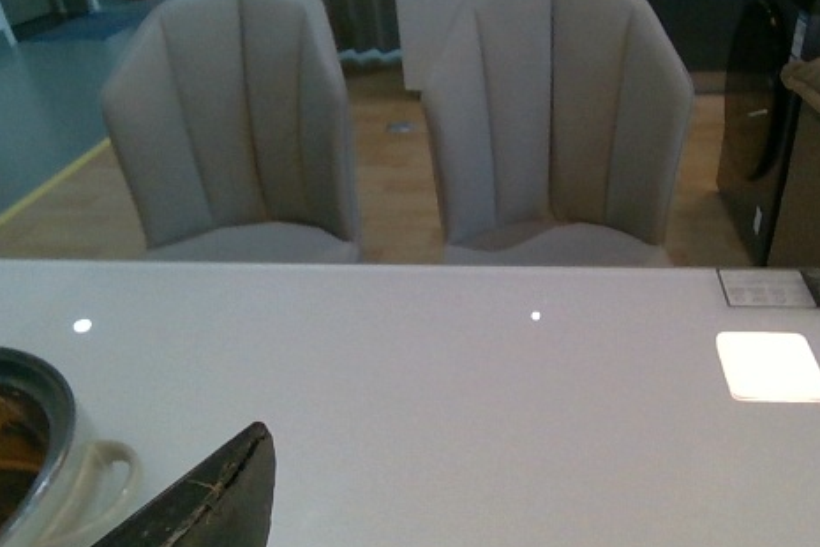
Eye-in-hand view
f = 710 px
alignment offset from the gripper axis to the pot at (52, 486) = left by 246 millimeters and down by 199 millimeters
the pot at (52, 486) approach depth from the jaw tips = 189 millimeters
